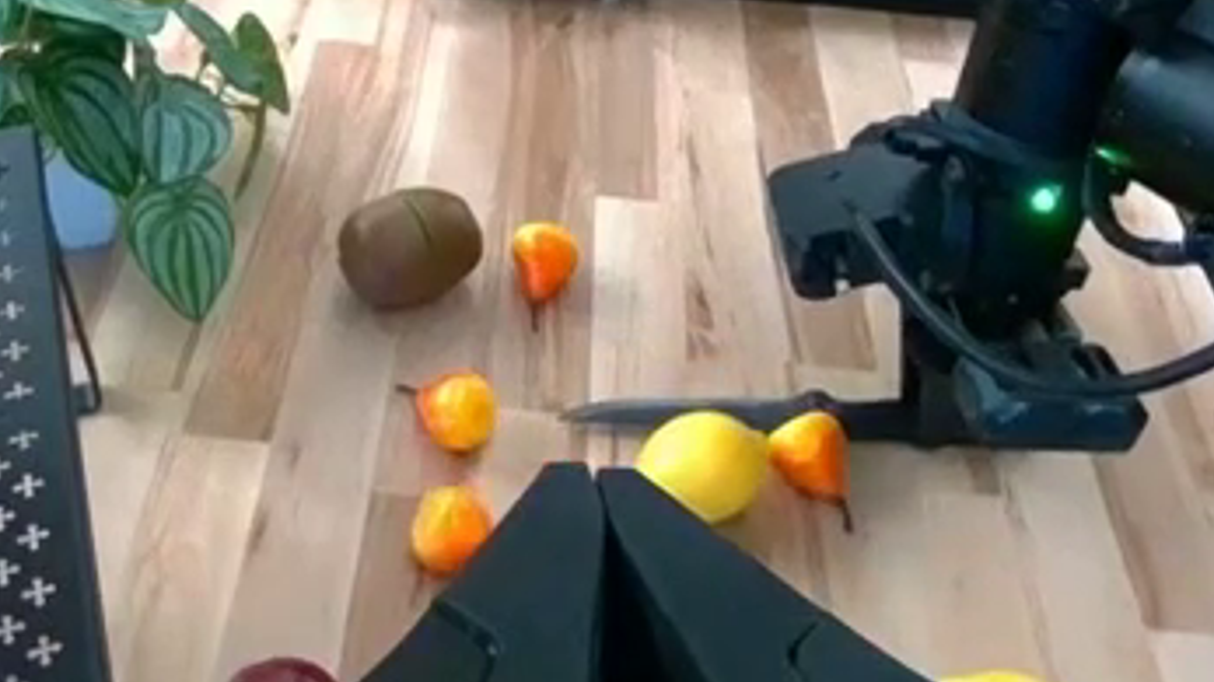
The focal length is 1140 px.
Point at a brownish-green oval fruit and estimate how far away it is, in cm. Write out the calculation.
Location: (411, 243)
Opposite edges: (344, 275), (473, 220)
Size in pixels = sqrt((473 - 344)**2 + (275 - 220)**2) = 140 px
True size ~ 6.3 cm
Depth = focal length * true size / size in pixels = 1140 * 6.3 / 140 = 51.3 cm
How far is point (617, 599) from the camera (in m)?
0.09
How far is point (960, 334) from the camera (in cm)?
38.5
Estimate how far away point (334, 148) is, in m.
0.60
